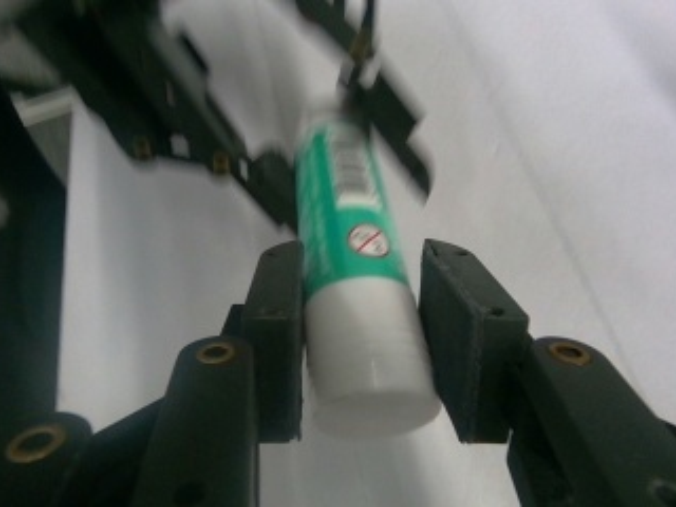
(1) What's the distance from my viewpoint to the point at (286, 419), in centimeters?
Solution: Approximately 7.2 centimeters
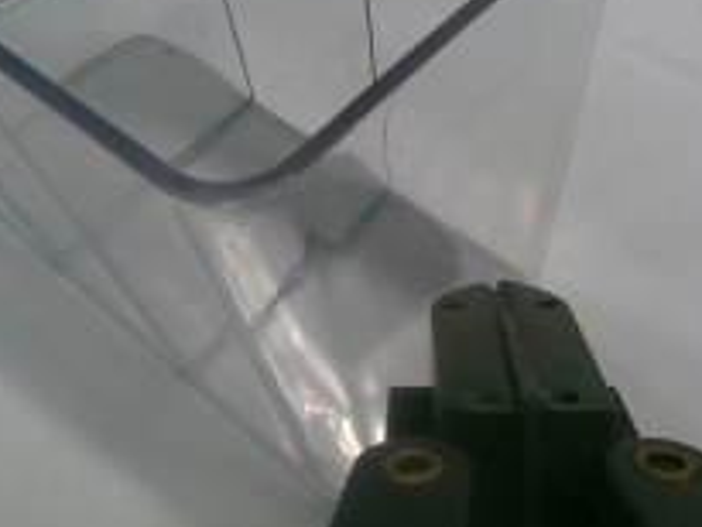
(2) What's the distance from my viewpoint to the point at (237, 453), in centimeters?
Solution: Approximately 13.6 centimeters
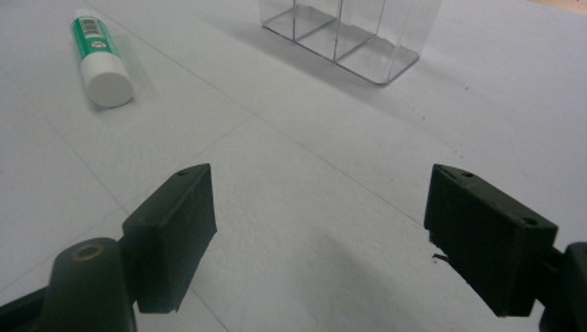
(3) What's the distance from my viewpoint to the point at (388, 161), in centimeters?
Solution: Approximately 17.3 centimeters
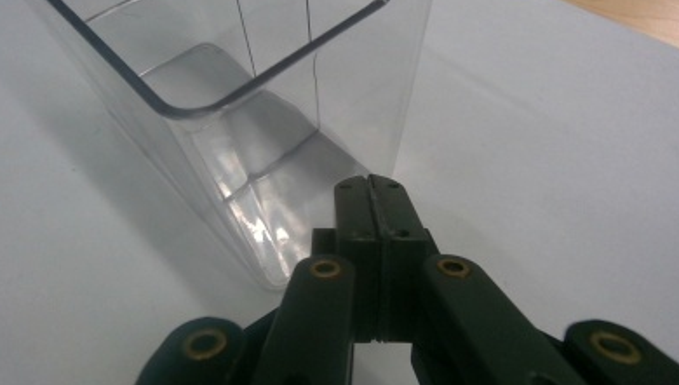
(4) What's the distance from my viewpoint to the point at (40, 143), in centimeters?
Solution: Approximately 15.8 centimeters
